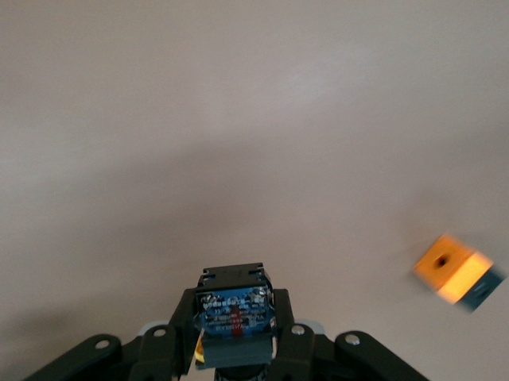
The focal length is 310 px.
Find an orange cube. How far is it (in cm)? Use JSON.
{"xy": [457, 274], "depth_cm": 43.5}
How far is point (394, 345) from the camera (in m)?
0.55
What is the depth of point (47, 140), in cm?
46.0
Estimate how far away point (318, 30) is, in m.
0.43
